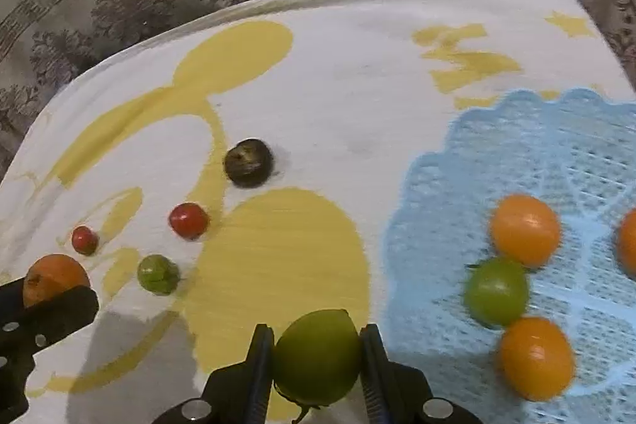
width (the dark brown wrinkled fruit seen at (249, 161)) - 37 millimetres
direct distance the green fruit seen at (497, 292)–the dark brown wrinkled fruit seen at (249, 161) - 191 millimetres
